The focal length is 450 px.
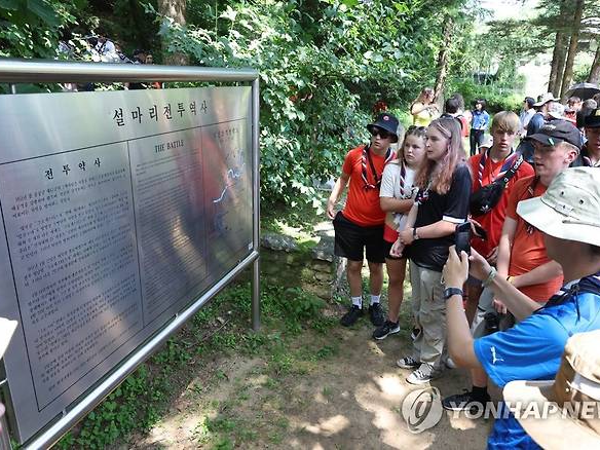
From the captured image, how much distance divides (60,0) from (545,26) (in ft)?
61.4

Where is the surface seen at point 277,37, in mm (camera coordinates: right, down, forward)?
(-204, -1744, 4209)

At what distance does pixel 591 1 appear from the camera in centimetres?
1657

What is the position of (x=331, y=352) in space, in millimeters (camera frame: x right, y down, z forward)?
(254, 1034, 3645)

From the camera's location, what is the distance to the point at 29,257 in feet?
4.99

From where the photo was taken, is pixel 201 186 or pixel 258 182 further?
pixel 258 182

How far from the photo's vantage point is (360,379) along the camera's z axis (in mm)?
3354

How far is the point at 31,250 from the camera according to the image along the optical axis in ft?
5.00

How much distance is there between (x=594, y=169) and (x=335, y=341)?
264cm

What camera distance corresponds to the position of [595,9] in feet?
54.9

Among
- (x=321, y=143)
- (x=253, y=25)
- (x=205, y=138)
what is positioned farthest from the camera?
(x=321, y=143)

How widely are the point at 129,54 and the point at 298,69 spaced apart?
6.13m

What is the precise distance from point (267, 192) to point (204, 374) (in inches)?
94.3

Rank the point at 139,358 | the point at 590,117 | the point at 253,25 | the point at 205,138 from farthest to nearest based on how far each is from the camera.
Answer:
the point at 253,25, the point at 590,117, the point at 205,138, the point at 139,358

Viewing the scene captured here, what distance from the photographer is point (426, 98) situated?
8.39 m

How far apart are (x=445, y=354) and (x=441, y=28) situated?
1242cm

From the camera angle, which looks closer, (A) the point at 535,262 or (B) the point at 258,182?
(A) the point at 535,262

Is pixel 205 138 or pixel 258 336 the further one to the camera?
pixel 258 336

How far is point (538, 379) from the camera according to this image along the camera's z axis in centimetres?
138

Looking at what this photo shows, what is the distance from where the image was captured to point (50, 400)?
66.7 inches

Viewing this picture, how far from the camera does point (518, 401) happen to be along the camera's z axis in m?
1.24

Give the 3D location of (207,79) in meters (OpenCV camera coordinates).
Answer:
(-0.51, -0.80, 2.51)

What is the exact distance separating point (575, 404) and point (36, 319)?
1.65m
